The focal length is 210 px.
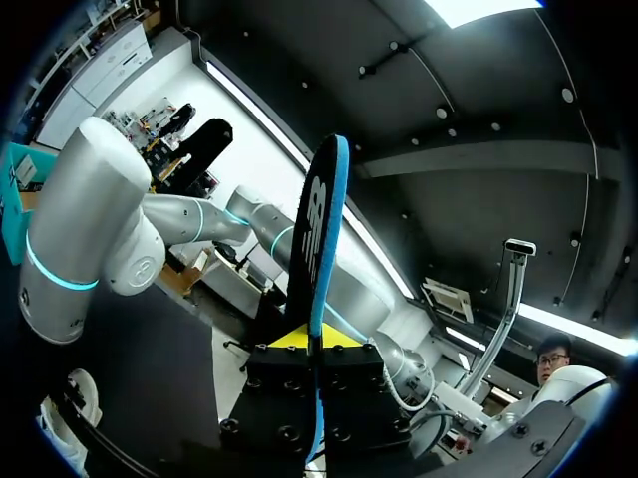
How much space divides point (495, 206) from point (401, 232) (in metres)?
1.988

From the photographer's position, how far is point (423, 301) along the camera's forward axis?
4.189m

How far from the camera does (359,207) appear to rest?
3330 mm

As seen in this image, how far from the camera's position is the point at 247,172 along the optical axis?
290.8 centimetres

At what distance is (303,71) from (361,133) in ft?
4.401

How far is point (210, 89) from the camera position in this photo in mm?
2401

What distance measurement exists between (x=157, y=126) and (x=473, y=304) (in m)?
6.136

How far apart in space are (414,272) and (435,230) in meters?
1.187

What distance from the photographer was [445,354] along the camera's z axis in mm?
4817

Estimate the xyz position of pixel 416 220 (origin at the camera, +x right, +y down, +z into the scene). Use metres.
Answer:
(1.739, -0.413, 3.411)

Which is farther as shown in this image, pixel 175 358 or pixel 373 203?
pixel 373 203

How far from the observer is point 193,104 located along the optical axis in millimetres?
2344

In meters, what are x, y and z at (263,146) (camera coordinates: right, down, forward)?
(-0.833, -1.510, 2.954)

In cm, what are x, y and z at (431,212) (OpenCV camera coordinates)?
(179.2, -49.6, 295.4)

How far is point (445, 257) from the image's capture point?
339.7 cm

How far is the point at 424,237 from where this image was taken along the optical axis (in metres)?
3.540

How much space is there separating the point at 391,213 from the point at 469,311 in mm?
2220

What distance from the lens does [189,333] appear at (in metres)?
0.673

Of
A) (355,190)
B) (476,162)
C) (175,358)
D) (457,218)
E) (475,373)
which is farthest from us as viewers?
(355,190)

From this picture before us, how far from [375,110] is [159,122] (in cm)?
316.7

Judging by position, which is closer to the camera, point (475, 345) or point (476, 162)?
point (476, 162)

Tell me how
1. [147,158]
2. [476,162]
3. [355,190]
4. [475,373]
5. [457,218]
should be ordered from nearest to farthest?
[475,373]
[476,162]
[147,158]
[457,218]
[355,190]

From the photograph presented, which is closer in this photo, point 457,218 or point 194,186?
point 194,186
